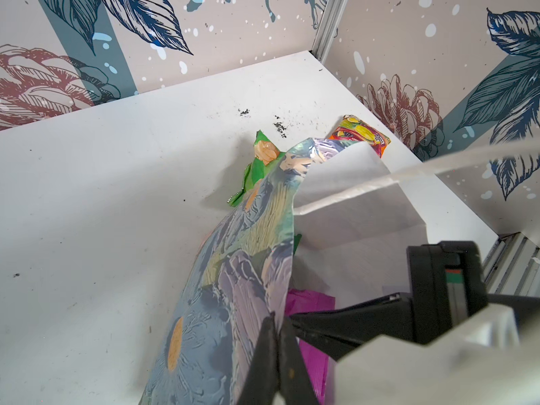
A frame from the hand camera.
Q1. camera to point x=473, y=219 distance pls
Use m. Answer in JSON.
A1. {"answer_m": 0.531}

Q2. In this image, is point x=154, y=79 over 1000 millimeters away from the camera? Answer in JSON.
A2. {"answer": false}

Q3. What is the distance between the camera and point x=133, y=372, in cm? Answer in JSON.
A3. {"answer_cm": 29.4}

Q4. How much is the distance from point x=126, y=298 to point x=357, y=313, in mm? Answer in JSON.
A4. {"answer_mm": 330}

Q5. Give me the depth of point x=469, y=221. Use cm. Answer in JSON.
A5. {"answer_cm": 52.5}

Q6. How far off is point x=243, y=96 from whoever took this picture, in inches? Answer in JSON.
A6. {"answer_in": 22.2}

